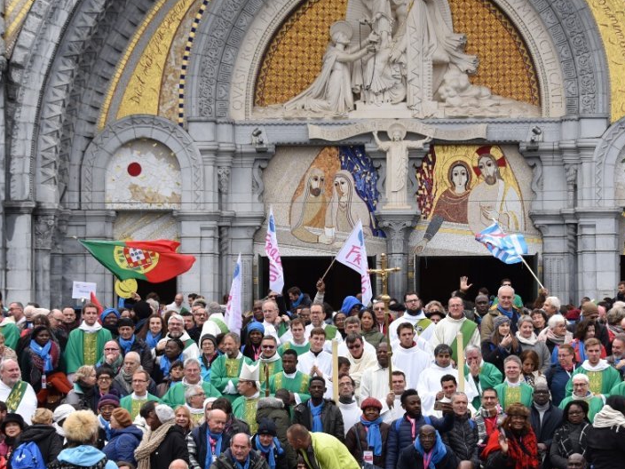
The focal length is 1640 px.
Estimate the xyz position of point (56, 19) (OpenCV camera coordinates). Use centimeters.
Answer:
(-436, -365, 2822)

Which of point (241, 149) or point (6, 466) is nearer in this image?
point (6, 466)

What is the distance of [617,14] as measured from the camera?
95.6ft

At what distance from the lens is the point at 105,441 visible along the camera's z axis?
17.3m

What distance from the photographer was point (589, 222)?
2915 centimetres

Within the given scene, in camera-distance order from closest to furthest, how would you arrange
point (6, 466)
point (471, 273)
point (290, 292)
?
point (6, 466)
point (290, 292)
point (471, 273)

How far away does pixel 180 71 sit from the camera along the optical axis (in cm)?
2958

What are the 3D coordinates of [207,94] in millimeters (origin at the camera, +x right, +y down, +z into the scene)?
(-1884, -2504, 29603)

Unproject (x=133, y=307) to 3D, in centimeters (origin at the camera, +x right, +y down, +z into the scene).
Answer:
(-264, 108, 2430)

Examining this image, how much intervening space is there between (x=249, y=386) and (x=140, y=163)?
40.7ft

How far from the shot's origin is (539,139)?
97.0 feet

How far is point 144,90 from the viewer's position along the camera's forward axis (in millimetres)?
29544

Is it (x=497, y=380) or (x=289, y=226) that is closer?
(x=497, y=380)

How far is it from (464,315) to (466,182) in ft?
27.3

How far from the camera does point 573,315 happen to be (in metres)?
22.9

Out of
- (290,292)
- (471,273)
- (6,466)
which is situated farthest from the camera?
(471,273)

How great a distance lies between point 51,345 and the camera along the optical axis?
20730 mm

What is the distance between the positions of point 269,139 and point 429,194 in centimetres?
308

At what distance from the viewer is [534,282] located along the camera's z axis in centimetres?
3069

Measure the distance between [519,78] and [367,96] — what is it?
9.28 ft

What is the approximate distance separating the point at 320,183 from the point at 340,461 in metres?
14.1

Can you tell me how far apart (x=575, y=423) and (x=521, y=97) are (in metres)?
14.4

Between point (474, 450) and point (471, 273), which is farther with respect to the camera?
point (471, 273)
